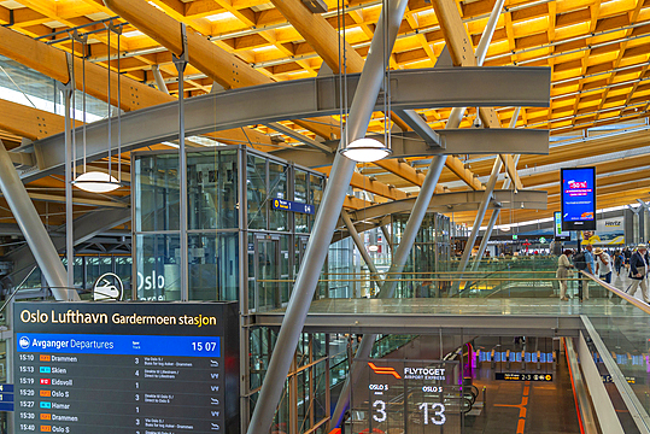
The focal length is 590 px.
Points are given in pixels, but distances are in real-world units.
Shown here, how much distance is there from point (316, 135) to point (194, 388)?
41.8 ft

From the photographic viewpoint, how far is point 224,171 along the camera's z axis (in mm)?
13865

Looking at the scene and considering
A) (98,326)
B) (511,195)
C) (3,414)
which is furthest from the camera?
(511,195)

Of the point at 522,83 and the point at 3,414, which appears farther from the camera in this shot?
the point at 3,414

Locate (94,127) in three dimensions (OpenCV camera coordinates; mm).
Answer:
(-4380, -1695, 12765)

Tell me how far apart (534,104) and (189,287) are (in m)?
8.58

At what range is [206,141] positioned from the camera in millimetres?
20383

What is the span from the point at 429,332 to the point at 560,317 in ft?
9.16

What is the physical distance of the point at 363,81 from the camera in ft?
31.3

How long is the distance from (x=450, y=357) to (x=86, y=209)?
1499 cm

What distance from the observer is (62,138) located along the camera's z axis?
12991 millimetres

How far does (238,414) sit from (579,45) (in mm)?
13881

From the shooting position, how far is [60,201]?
804 inches

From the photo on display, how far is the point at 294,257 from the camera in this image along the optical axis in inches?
623

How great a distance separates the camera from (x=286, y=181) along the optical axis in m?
15.7

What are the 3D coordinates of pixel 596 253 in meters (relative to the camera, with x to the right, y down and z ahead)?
(7.89, 1.05, 16.24)

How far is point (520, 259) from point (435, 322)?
37.0 ft

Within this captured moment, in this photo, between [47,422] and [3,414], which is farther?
[3,414]

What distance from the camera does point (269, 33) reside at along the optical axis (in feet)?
42.7

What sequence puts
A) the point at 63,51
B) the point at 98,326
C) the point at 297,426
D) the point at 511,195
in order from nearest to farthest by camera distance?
the point at 98,326 < the point at 63,51 < the point at 297,426 < the point at 511,195

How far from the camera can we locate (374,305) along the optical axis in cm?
1386

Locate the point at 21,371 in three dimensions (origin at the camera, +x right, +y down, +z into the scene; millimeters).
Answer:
(-3975, 2108, 8573)

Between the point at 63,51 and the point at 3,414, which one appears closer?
the point at 63,51
